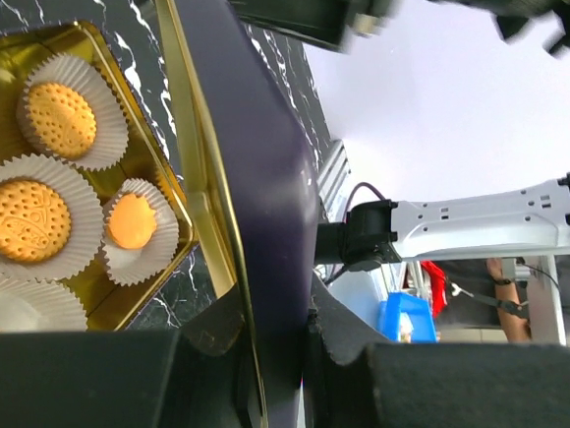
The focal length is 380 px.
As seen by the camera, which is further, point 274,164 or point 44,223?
point 44,223

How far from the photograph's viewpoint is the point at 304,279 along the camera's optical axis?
0.078 m

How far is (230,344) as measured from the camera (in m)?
0.067

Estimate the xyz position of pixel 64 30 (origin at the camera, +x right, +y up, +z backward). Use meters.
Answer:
(-0.133, 0.111, -0.231)

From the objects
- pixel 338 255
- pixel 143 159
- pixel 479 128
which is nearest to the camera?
pixel 143 159

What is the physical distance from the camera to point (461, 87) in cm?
67.3

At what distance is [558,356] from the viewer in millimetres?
32

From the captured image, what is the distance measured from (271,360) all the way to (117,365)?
0.062 metres

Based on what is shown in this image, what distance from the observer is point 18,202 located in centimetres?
21.7

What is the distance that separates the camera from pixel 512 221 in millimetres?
414

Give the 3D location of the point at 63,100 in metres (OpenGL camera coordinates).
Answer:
(-0.146, 0.075, -0.253)

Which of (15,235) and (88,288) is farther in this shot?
(88,288)

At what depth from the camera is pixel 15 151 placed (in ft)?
0.758

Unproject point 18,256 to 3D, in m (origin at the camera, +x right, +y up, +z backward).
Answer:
(-0.149, -0.024, -0.213)

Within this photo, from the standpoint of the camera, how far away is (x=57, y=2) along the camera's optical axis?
0.276 m

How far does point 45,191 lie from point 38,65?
81 mm

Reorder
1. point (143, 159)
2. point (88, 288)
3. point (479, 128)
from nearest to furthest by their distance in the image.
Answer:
1. point (88, 288)
2. point (143, 159)
3. point (479, 128)

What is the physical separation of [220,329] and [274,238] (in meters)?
0.025

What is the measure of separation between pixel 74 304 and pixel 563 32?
327 mm

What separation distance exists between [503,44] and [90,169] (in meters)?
0.644

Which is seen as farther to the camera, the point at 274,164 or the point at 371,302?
the point at 371,302

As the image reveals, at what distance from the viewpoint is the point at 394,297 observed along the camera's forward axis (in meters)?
0.925

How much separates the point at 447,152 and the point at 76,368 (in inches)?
32.05
